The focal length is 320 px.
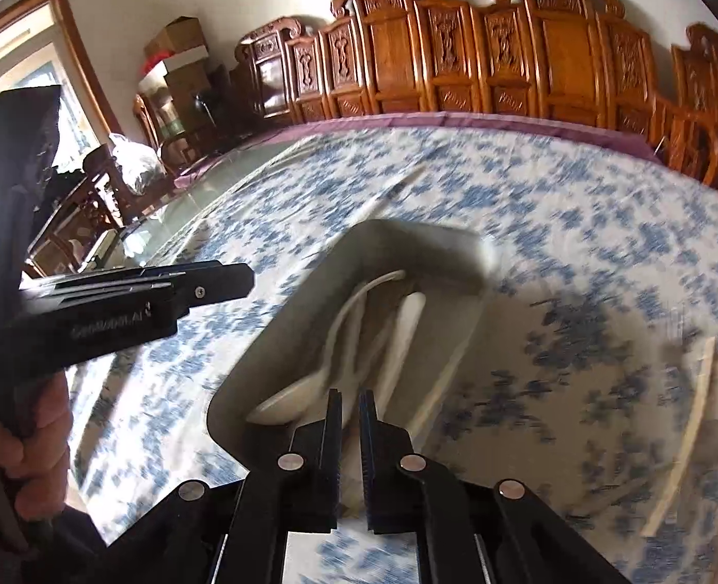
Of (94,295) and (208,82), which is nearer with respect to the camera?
(94,295)

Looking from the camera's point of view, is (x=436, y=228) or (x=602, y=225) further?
(x=602, y=225)

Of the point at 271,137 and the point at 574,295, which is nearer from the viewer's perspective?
the point at 574,295

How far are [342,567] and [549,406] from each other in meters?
0.160

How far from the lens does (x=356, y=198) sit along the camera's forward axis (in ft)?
1.374

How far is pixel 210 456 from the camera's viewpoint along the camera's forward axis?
0.642 ft

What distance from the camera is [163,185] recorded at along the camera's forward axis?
1495 millimetres

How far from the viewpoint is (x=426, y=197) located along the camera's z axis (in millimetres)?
380

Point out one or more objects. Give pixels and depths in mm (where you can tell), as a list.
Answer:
- fork (681,335)
- tray (268,346): 202 mm

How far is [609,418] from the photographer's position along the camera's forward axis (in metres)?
0.147

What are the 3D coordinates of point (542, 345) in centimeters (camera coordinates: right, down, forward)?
(13.3, 3.6, 20.1)

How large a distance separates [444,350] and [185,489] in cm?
19.0

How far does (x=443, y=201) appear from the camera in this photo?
0.365 m

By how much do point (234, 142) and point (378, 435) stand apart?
1879 mm

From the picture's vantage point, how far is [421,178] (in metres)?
0.422

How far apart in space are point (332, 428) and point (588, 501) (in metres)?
0.162

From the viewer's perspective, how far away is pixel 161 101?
1.375 m

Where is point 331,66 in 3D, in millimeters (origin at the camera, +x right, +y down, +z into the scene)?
(-118, -1064, 1217)
